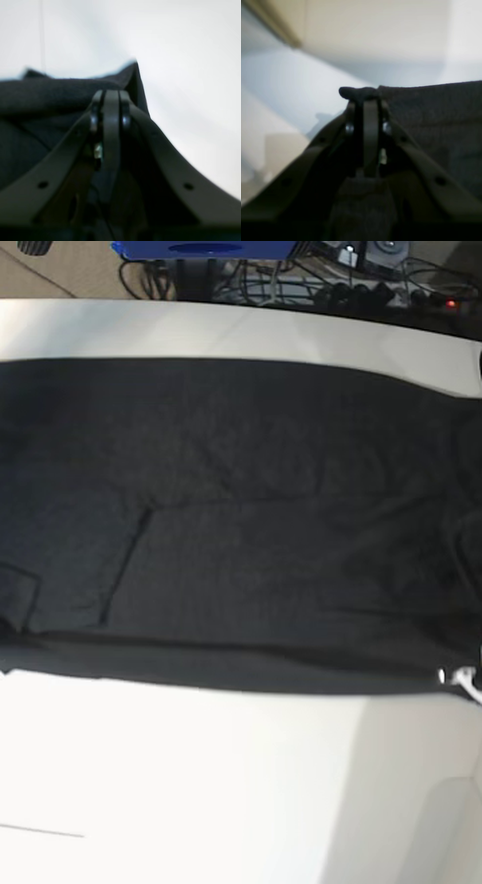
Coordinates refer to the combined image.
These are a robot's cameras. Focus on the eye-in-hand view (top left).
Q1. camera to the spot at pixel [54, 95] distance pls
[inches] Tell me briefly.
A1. It's 7.3 in away.

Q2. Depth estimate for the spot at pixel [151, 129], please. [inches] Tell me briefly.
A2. I'd estimate 3.4 in.

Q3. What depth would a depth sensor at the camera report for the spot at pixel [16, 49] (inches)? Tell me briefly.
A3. Close to 8.7 in.

